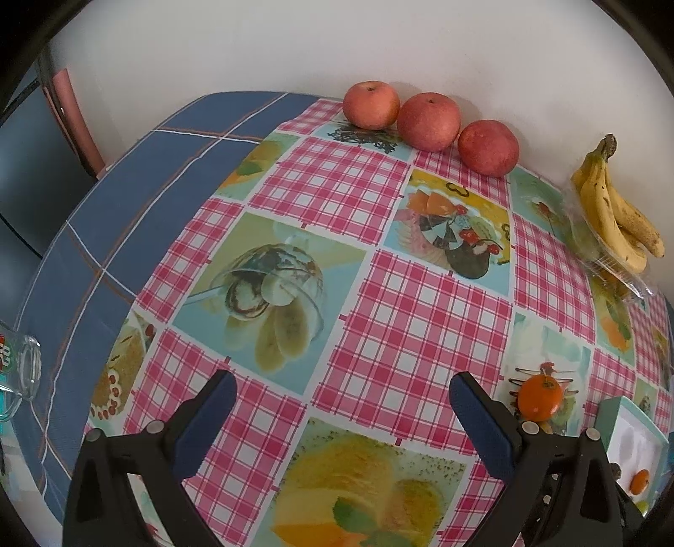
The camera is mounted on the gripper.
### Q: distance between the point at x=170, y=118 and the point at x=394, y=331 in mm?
534

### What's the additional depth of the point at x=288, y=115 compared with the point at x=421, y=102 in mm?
72

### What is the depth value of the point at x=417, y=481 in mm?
132

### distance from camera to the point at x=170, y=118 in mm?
322

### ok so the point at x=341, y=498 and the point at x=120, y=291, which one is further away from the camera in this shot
point at x=120, y=291

